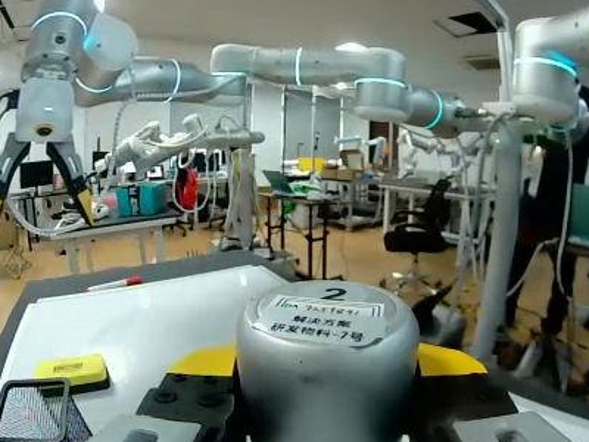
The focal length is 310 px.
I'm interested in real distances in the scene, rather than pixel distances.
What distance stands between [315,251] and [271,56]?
281.2 cm

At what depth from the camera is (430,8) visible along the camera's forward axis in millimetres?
2345

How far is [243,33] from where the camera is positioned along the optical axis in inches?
132.96

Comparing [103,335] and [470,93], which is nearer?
[103,335]

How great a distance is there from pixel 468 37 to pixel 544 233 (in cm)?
312.0

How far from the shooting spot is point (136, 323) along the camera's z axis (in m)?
0.478

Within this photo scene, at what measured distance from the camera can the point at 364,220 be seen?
4.558 meters

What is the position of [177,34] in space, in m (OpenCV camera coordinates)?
(-1.545, -2.297, 3.214)

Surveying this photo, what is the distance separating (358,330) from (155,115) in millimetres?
5425

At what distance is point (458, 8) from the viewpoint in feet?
7.181

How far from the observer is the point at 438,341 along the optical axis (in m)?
1.109

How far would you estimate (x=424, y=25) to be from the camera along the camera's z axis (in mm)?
2764

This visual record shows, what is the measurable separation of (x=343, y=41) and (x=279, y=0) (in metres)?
1.352

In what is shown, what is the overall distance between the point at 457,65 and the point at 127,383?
4.998 meters

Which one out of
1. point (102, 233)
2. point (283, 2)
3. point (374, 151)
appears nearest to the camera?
point (102, 233)

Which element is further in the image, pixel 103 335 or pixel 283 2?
pixel 283 2

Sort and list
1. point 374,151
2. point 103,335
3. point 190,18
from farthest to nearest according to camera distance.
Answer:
point 374,151, point 190,18, point 103,335

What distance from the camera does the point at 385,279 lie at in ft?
8.502

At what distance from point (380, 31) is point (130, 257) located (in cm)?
386.9

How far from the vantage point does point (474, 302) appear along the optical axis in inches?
80.11

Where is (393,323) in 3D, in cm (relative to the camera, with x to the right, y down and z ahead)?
(2.4, 2.6, 7.3)

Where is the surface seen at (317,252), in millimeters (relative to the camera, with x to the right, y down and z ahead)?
(243, 342, 3347)
